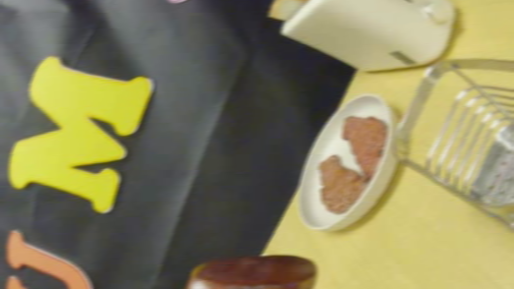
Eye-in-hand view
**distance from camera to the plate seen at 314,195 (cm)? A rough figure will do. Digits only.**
47

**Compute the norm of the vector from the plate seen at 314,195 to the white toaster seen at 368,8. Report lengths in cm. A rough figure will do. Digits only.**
31

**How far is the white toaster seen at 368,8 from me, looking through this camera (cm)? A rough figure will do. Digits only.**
29

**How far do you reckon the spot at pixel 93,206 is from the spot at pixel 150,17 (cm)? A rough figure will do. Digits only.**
53

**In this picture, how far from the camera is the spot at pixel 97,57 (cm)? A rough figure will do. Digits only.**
65

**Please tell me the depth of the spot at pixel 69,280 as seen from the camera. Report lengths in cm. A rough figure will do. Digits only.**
67

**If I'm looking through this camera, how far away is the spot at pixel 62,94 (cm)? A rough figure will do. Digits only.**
64

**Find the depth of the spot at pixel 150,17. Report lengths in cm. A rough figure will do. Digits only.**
65

